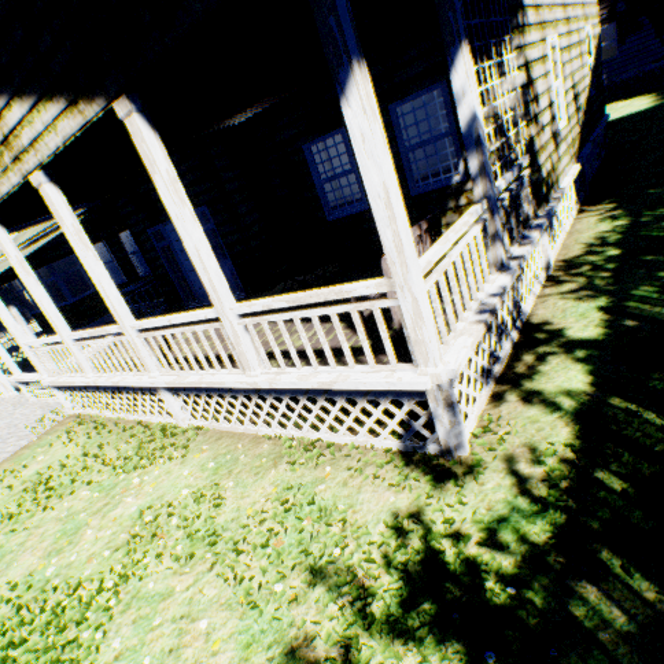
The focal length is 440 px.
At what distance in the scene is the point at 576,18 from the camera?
1134cm

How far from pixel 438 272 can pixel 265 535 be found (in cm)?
330

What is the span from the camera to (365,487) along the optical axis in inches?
187

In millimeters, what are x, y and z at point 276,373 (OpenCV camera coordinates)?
(-730, 557, 5601)

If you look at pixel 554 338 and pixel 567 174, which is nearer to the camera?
pixel 554 338

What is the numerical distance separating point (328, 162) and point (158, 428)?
16.0 meters

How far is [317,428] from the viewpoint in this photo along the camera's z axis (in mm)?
6097

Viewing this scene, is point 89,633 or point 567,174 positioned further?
point 567,174

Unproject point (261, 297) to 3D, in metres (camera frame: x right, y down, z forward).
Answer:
(-1.67, -0.77, 10.20)

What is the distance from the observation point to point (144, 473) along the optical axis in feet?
21.7

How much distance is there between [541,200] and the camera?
7.87 m

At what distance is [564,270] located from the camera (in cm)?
821

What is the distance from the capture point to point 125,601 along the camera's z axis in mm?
4292

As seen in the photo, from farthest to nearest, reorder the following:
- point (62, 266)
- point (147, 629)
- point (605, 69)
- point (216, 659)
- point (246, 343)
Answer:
point (605, 69)
point (62, 266)
point (246, 343)
point (147, 629)
point (216, 659)

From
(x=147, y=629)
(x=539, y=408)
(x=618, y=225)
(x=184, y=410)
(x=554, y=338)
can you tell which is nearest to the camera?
(x=147, y=629)

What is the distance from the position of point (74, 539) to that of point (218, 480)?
2194 mm

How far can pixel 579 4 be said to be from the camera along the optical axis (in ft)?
38.4

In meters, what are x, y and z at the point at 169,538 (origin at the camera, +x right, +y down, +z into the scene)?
(-1.99, 2.53, 5.00)

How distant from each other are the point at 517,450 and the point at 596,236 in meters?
6.37

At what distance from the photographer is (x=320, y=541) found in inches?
165

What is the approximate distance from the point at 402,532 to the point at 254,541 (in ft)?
5.35

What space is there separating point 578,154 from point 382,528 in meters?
10.4

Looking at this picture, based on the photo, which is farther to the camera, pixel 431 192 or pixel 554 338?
pixel 431 192
